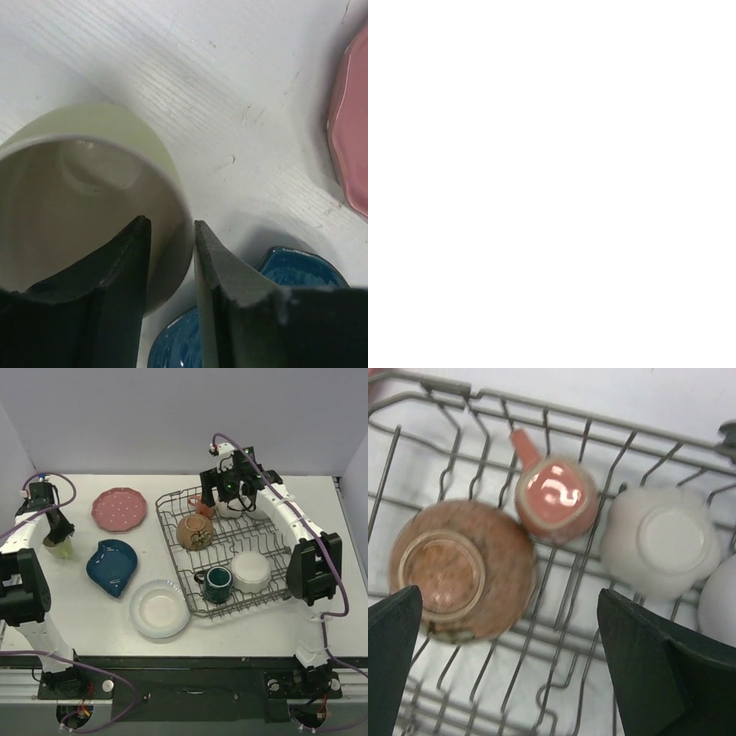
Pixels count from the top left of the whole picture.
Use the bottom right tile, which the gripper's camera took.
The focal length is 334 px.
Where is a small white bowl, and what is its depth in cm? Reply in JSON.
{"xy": [660, 541], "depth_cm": 24.3}
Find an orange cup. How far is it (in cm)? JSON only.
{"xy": [554, 498], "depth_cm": 20.7}
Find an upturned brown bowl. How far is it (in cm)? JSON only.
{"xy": [461, 569], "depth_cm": 24.0}
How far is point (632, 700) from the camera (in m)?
0.105
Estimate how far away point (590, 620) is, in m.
0.298
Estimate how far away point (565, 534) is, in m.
0.229
